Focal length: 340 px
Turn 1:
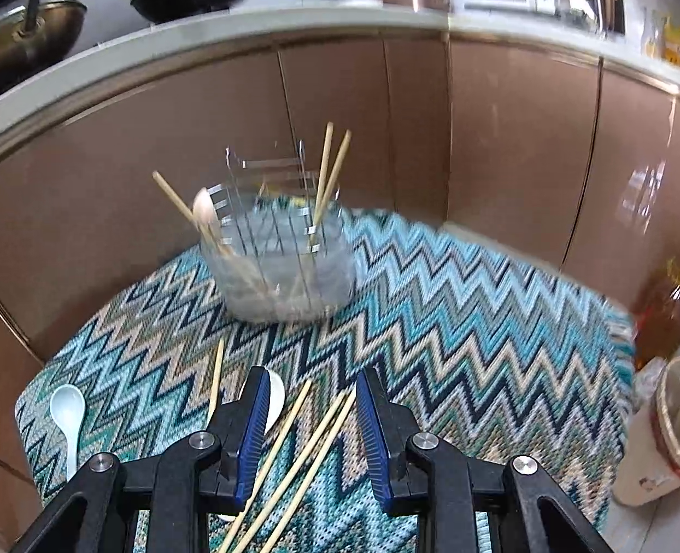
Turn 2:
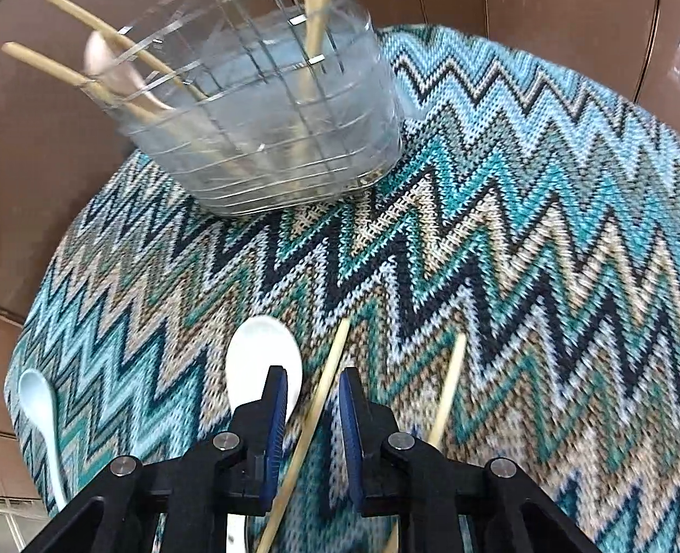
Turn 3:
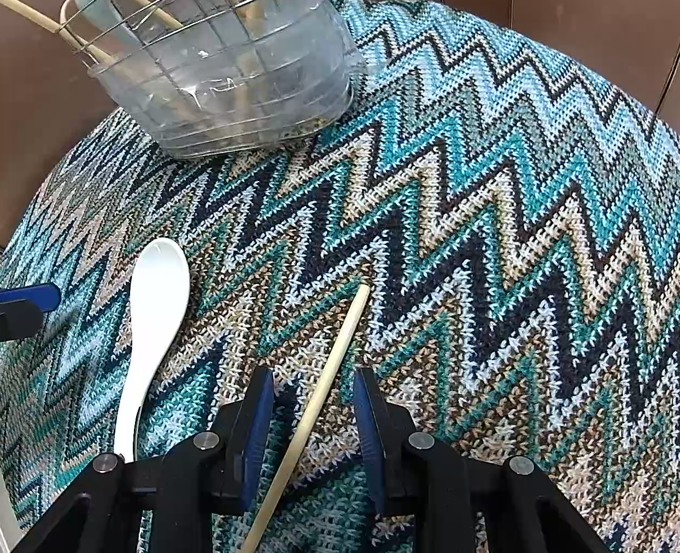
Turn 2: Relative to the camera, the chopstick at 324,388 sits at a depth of 16 cm.
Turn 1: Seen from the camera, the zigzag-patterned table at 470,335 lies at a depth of 32 cm.
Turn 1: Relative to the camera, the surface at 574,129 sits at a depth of 66 cm.
